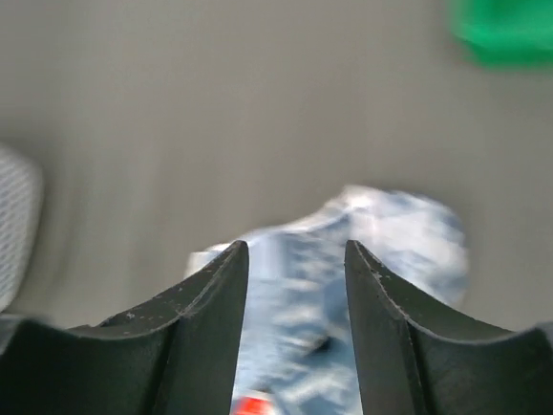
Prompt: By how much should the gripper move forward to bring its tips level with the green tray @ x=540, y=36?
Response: 177 millimetres

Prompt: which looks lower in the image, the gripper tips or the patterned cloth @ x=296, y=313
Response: The patterned cloth @ x=296, y=313

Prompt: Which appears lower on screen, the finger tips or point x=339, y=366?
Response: Point x=339, y=366

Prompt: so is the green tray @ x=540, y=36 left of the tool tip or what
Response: Nope

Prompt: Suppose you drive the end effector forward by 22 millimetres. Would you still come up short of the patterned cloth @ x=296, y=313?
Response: Yep

